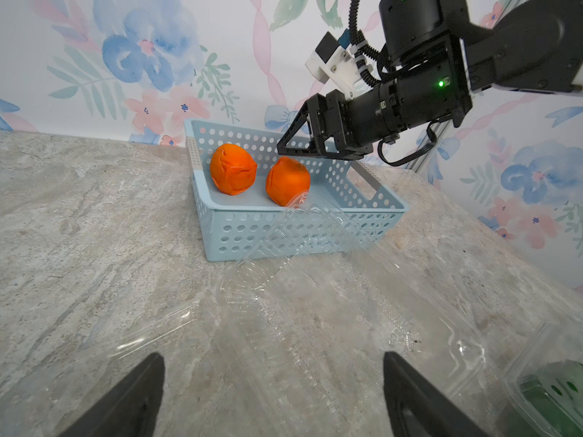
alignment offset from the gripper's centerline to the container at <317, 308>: Move 2 inches right and 5 inches down.
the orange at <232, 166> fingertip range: 12 inches.
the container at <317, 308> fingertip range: 8 inches.
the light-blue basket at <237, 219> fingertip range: 7 inches.
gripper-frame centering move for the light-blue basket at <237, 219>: Left: 2 inches, down: 1 inch.
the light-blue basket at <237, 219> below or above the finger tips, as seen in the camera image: Above.
